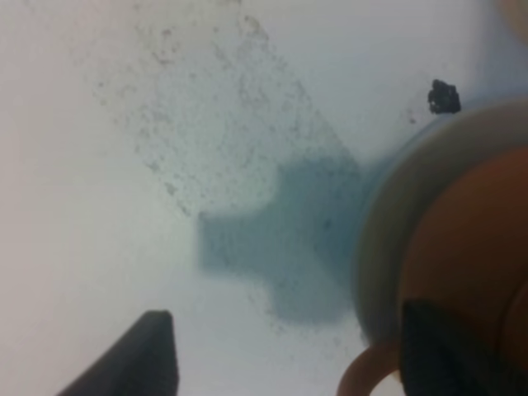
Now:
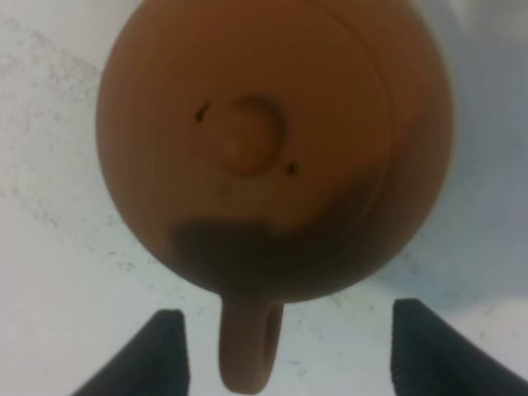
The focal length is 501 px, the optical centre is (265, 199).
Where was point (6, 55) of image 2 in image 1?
[259, 90]
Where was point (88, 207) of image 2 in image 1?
[266, 260]
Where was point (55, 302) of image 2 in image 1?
[189, 330]
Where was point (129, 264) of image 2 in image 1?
[278, 327]
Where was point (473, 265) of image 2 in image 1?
out of view
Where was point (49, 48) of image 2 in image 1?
[306, 104]
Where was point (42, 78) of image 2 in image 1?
[284, 128]
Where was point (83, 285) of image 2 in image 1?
[224, 327]
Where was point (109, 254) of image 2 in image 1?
[264, 310]
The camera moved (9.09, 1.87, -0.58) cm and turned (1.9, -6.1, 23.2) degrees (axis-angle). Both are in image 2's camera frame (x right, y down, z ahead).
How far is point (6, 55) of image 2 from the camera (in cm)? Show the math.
Same point in image 1: (259, 90)
Lens distortion: small
Without the rotation = (259, 90) rotated by (-1.9, 6.1, -23.2) degrees = (272, 107)
Disparity in x = 272 - 6 = 266 px
Pixels from centre = 272 - 265 = 7 px
Depth = (focal length * move right - pixels from centre * move ahead) / disparity = (501 * 9.09 - 7 * (-0.58)) / 266 = (4554.09 - (-4.06)) / 266 = 4558.15 / 266 = 17.1 cm
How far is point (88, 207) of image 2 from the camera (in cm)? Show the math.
Same point in image 1: (266, 260)
Lens distortion: small
Without the rotation = (266, 260) rotated by (-1.9, 6.1, -23.2) degrees = (346, 261)
Disparity in x = 346 - 88 = 258 px
Pixels from centre = 346 - 265 = 81 px
Depth = (focal length * move right - pixels from centre * move ahead) / disparity = (501 * 9.09 - 81 * (-0.58)) / 258 = (4554.09 - (-46.98)) / 258 = 4601.07 / 258 = 17.8 cm
